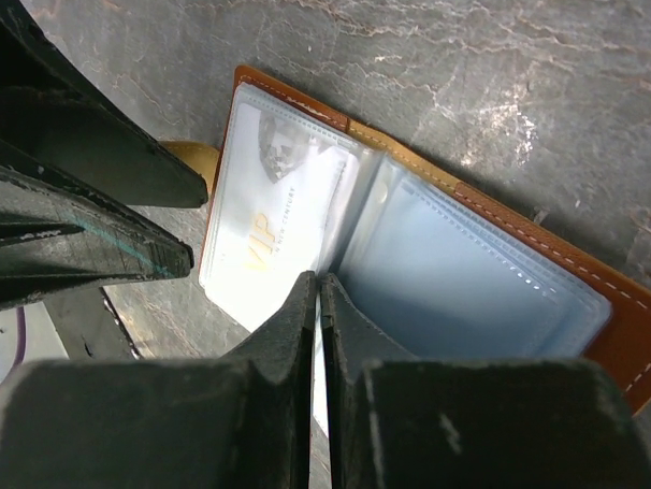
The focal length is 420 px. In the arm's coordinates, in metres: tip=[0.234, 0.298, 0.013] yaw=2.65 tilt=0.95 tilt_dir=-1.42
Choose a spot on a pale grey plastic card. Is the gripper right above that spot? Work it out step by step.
Pale grey plastic card: at (439, 278)
Where the gripper would land: (330, 277)
Error right in the picture ≈ 0.046 m
Error up in the picture ≈ 0.011 m
Picture right, in the arm's axes = (cos(yaw), sin(yaw)) = (cos(2.65), sin(2.65)) = (-0.882, 0.472)
Picture up, in the arm's axes = (-sin(yaw), cos(yaw)) = (-0.472, -0.882)
Move = error right × picture right + error up × picture up = 0.046 × (-0.882, 0.472) + 0.011 × (-0.472, -0.882) = (-0.046, 0.012) m
Goal = tip + move = (0.234, 0.298) + (-0.046, 0.012) = (0.188, 0.310) m
Length of the move = √((-0.046)² + 0.012²) = 0.048 m
Lined up (within 0.02 m)? 0.048 ≥ 0.02, so no
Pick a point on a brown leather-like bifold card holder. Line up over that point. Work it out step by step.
Brown leather-like bifold card holder: at (504, 242)
Where the gripper would land: (330, 277)
Error right in the picture ≈ 0.062 m
Error up in the picture ≈ 0.023 m
Picture right, in the arm's axes = (cos(yaw), sin(yaw)) = (cos(2.65), sin(2.65)) = (-0.882, 0.472)
Picture up, in the arm's axes = (-sin(yaw), cos(yaw)) = (-0.472, -0.882)
Move = error right × picture right + error up × picture up = 0.062 × (-0.882, 0.472) + 0.023 × (-0.472, -0.882) = (-0.066, 0.009) m
Goal = tip + move = (0.234, 0.298) + (-0.066, 0.009) = (0.168, 0.307) m
Length of the move = √((-0.066)² + 0.009²) = 0.067 m
Lined up to begin with (within 0.02 m)? 0.067 ≥ 0.02, so no
